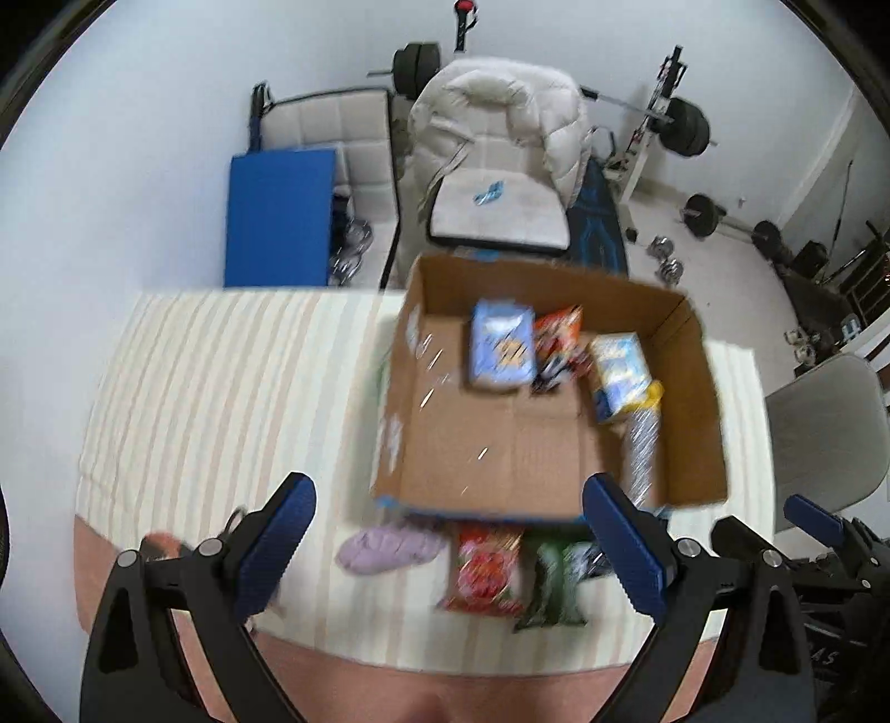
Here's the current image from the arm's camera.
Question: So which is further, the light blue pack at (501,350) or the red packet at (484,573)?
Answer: I think the light blue pack.

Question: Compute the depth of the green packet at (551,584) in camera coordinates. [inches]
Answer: Estimated at 11.1 in.

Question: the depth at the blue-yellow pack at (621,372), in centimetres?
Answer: It's about 35.2 cm away.

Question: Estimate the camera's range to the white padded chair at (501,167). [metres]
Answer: Estimated at 1.040 m.

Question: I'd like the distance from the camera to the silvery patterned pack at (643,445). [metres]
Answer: The depth is 0.310 m.

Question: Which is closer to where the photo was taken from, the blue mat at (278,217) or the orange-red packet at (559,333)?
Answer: Pretty sure it's the orange-red packet.

